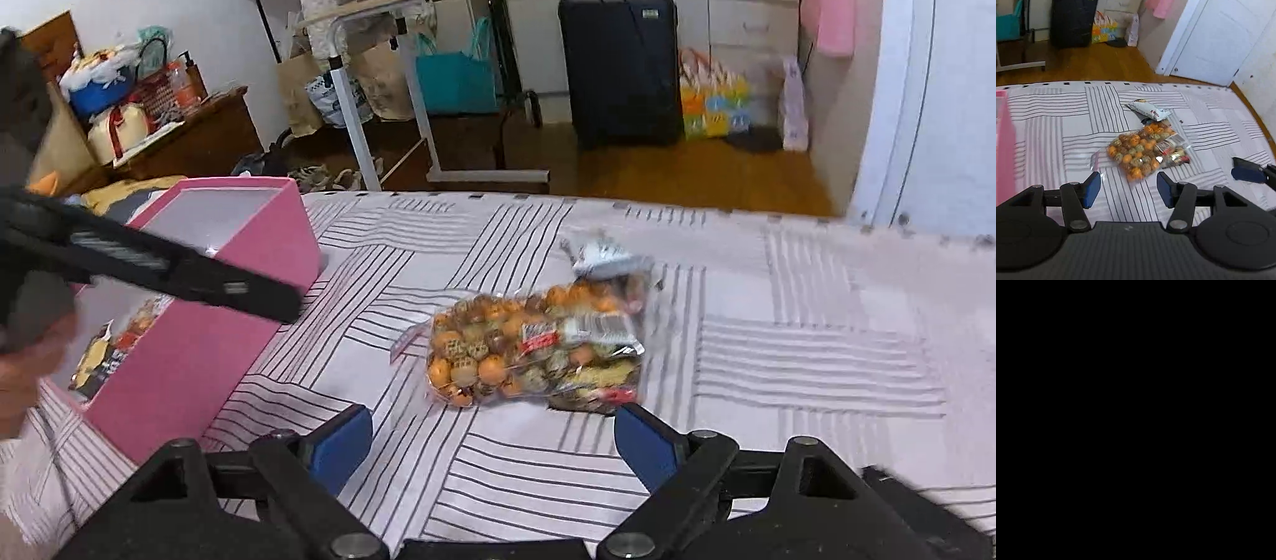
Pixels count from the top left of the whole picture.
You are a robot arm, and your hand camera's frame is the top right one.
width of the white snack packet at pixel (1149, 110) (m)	0.030
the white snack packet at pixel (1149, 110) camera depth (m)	0.344
